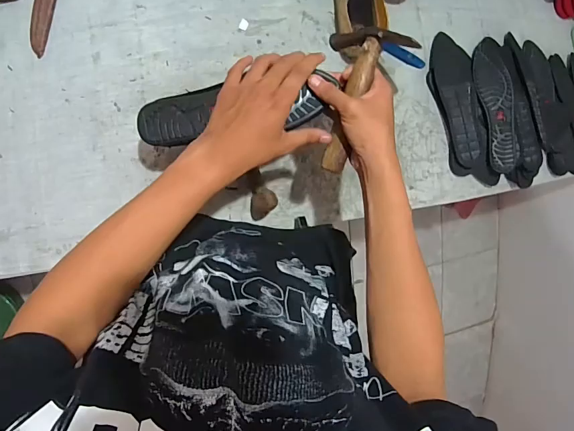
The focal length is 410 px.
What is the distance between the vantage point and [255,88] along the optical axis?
0.422 metres

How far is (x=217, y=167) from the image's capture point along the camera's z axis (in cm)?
40.2

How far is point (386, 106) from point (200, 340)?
312mm

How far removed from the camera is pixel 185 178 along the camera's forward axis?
1.301ft

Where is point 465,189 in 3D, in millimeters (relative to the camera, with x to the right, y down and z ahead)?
(346, -49, 742)

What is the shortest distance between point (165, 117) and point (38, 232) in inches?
13.10

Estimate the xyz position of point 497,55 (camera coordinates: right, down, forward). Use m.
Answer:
(0.420, -0.304, 0.685)

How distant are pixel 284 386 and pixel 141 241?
18.9 cm

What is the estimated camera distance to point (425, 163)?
0.718 meters

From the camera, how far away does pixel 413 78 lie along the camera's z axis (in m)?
0.677

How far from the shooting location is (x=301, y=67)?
42.6cm

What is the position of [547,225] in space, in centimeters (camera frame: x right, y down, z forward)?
(126.8, 5.3, 171.2)

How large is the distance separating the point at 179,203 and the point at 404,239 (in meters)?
0.233

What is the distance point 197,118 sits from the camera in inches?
18.79

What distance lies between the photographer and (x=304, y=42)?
646 mm

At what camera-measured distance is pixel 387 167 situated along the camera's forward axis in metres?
0.426

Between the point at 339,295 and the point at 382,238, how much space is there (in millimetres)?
123

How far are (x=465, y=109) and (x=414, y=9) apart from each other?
8.07 inches
